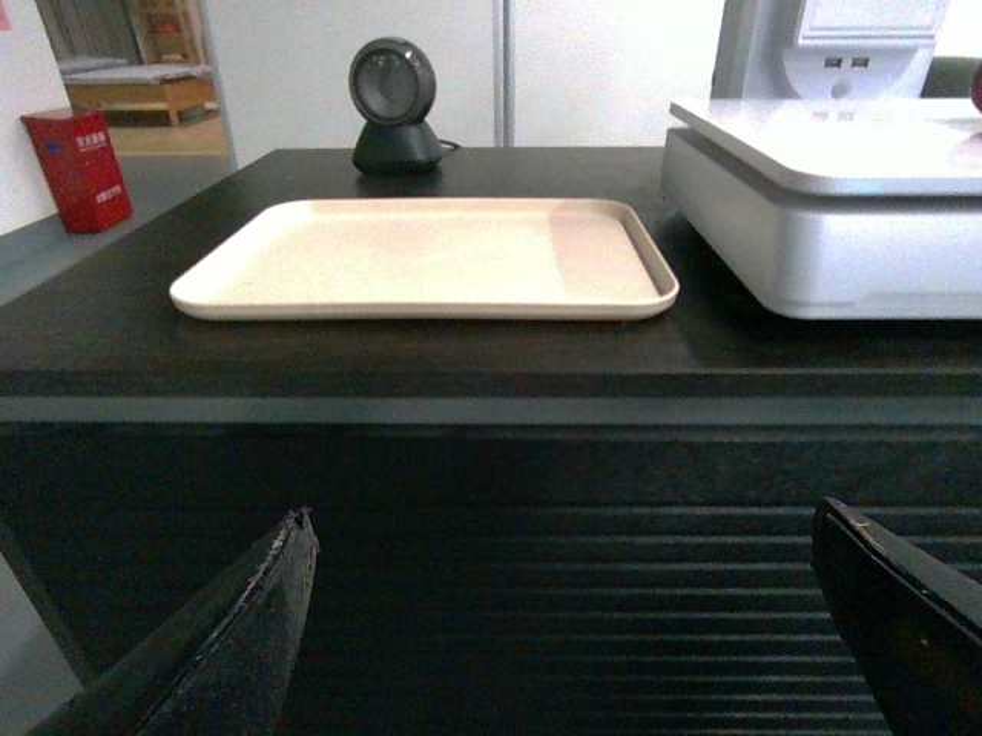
(1) Quick check: the scale at pixel (840, 206) or the beige tray at pixel (315, 259), which is closer to the claw?
Solution: the scale
